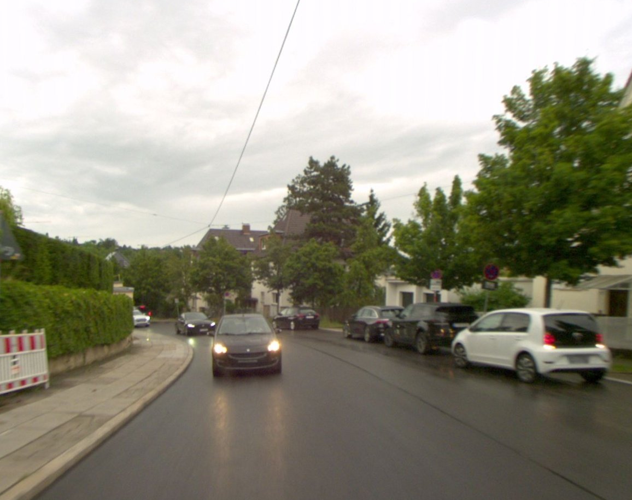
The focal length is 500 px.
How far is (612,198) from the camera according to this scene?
12.7 m

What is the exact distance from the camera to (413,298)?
101 ft

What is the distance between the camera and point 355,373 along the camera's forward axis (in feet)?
39.8

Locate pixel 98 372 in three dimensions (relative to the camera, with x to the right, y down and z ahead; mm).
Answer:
(-5473, 3049, 11621)

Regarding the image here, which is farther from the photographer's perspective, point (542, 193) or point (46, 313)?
point (542, 193)

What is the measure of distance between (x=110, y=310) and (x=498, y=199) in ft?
37.8

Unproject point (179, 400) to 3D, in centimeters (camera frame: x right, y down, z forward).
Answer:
(-263, 285, 895)

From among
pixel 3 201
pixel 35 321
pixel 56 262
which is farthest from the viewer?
pixel 3 201

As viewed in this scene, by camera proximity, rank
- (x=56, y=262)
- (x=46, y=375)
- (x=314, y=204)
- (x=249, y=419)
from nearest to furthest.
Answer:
(x=249, y=419) → (x=46, y=375) → (x=56, y=262) → (x=314, y=204)

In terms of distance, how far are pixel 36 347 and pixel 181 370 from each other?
5.05 meters

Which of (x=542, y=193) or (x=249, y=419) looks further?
(x=542, y=193)

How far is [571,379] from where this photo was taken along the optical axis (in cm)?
967

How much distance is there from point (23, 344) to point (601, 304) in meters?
19.9

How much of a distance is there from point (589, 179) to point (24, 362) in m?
12.9

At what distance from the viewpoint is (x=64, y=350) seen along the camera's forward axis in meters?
10.3

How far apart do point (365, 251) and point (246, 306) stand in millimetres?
23511

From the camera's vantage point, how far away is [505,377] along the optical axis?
11.7 metres

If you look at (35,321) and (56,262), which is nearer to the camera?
(35,321)

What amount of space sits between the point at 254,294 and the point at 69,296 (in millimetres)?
46908

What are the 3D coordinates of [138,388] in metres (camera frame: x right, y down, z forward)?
(-3.75, 2.90, 9.84)

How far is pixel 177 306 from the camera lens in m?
63.1

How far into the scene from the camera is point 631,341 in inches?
642

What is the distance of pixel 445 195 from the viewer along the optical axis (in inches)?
818
